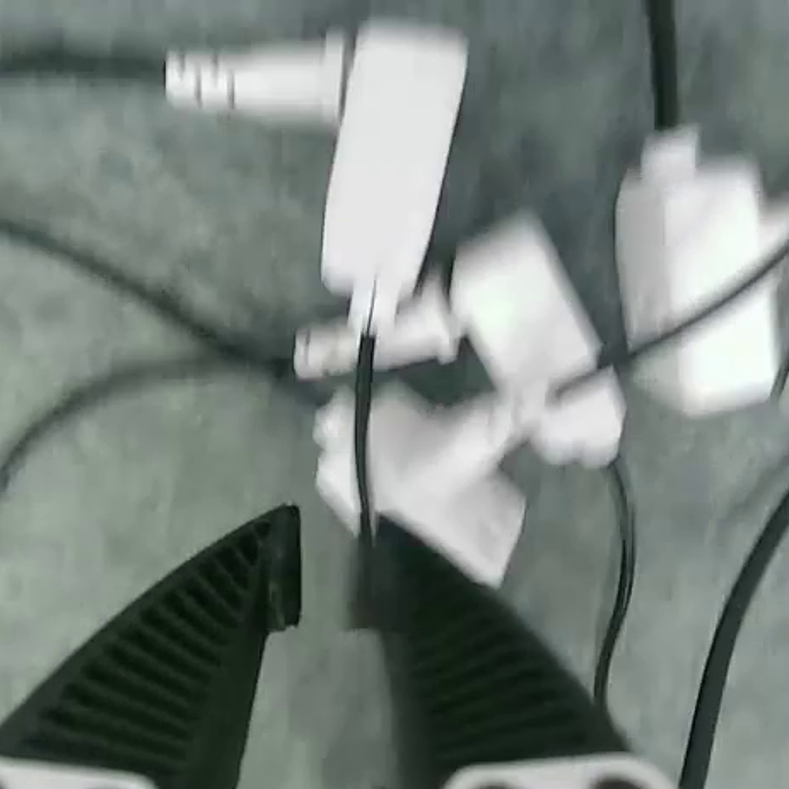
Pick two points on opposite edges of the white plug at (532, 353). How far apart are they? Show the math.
Actual span ≈ 2.3 cm
Edge pixels: (491, 374), (589, 326)
Span in the image = √((589 - 491)² + (374 - 326)²) = 109 px
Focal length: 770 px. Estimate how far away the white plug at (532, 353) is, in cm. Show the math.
Depth = focal length × actual span / span in the image = 770 × 2.3 / 109 = 16.2 cm
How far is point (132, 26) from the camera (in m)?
0.17
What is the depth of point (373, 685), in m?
0.23
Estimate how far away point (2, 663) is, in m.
0.23
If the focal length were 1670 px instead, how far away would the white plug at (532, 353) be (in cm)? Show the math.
Depth = focal length × actual span / span in the image = 1670 × 2.3 / 109 = 35.2 cm
